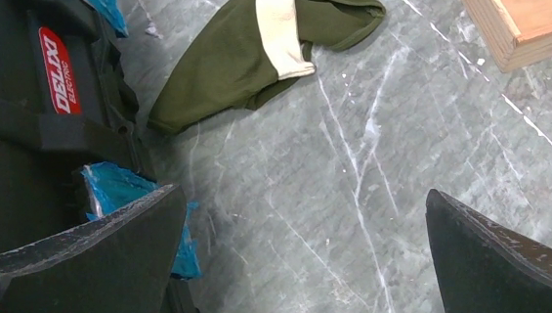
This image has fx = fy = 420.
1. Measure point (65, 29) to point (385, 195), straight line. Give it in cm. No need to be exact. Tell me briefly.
A string stretched from point (65, 29) to point (385, 195) would measure 27 cm.
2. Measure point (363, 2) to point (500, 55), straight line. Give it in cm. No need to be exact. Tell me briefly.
A string stretched from point (363, 2) to point (500, 55) would measure 14 cm.
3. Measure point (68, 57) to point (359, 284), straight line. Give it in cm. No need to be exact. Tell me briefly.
A string stretched from point (68, 57) to point (359, 284) would measure 27 cm.
